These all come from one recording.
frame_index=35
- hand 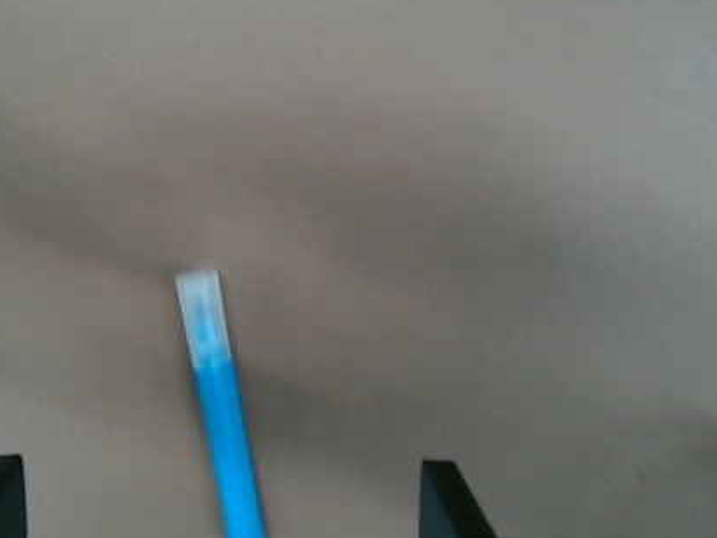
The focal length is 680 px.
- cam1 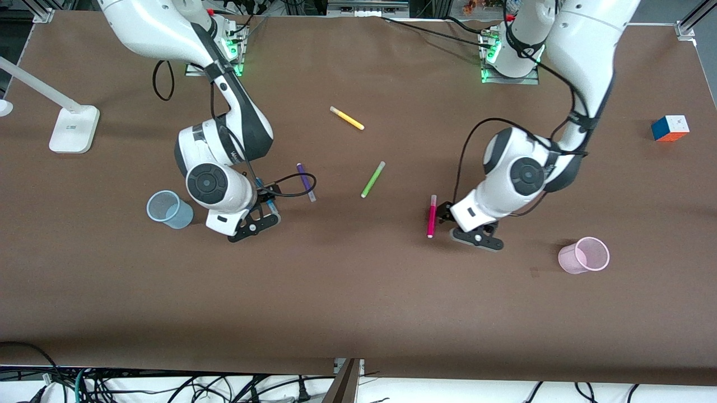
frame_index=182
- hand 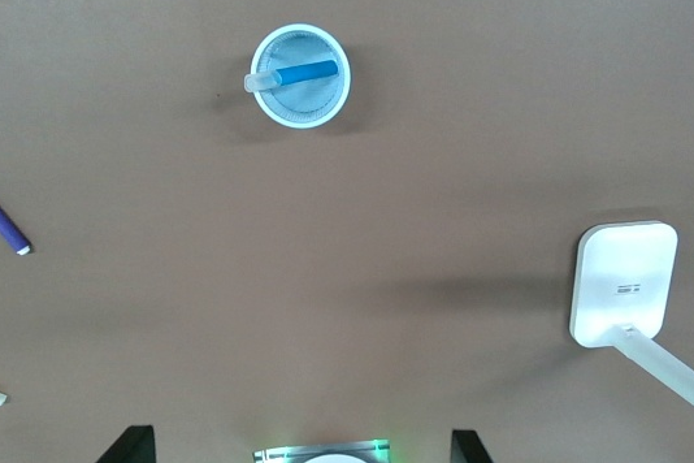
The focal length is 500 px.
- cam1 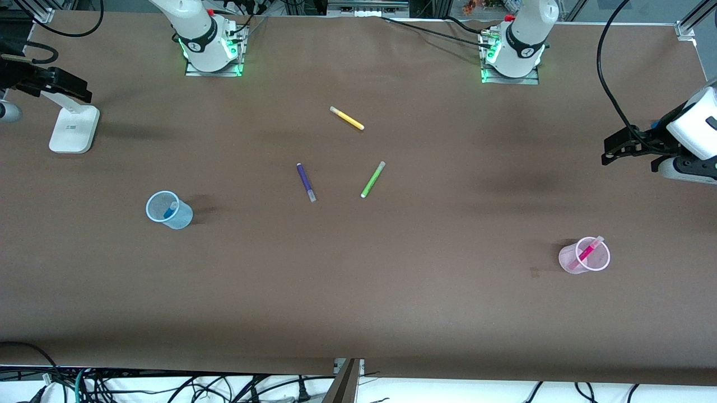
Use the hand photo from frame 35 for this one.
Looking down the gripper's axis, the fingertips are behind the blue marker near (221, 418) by 9.4 cm.
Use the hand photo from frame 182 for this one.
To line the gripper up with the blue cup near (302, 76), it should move 2.4 cm left and 19.8 cm up.
